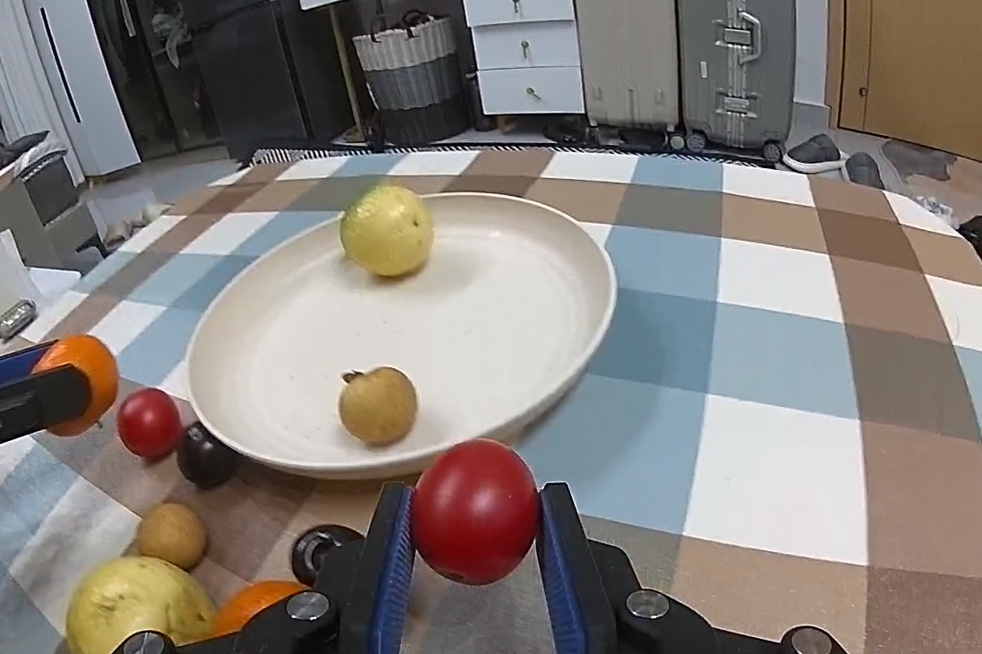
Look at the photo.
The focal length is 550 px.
the red tomato near (x=474, y=502) - width: 3.0 centimeters
line length the cream plate near (x=504, y=317) to the red tomato near (x=474, y=502): 15.0 centimeters
the red tomato near (x=474, y=502) vs the cream plate near (x=504, y=317) farther: the cream plate
